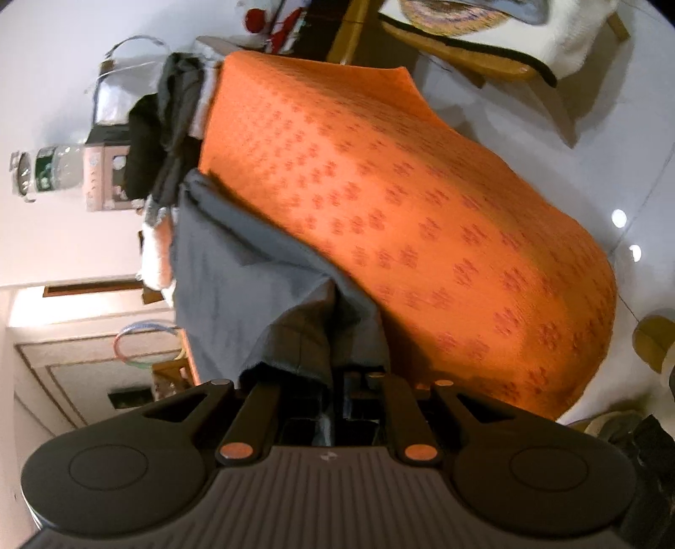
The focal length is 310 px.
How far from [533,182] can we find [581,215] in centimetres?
17.6

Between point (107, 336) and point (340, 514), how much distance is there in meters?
3.616

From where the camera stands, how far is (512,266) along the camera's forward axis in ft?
0.398

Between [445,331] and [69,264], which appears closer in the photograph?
[445,331]

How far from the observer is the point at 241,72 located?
36.0 cm

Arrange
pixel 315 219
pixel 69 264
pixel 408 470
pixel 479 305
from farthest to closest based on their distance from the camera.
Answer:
pixel 69 264
pixel 315 219
pixel 479 305
pixel 408 470

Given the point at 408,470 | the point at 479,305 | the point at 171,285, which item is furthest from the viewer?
the point at 171,285

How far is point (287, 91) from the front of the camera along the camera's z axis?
0.262 m

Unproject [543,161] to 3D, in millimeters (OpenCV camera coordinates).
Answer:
(602, -350, 692)

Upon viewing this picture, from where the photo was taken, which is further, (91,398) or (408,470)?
(91,398)

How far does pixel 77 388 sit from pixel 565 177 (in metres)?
4.833

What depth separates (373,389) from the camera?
0.315 feet

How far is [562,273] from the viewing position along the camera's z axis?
0.411 feet

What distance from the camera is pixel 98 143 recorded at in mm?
768

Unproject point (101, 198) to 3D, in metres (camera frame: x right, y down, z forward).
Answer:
(-0.841, -0.317, 0.898)

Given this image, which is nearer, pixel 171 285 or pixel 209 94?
pixel 209 94

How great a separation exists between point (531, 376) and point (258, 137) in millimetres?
328

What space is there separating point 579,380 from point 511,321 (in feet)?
0.150

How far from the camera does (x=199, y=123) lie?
0.504 metres

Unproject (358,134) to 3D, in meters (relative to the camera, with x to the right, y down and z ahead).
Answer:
(0.019, -0.100, 0.192)

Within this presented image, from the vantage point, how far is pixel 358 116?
0.204 metres

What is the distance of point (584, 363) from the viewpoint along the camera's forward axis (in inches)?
4.07

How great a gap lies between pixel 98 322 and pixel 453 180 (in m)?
3.428
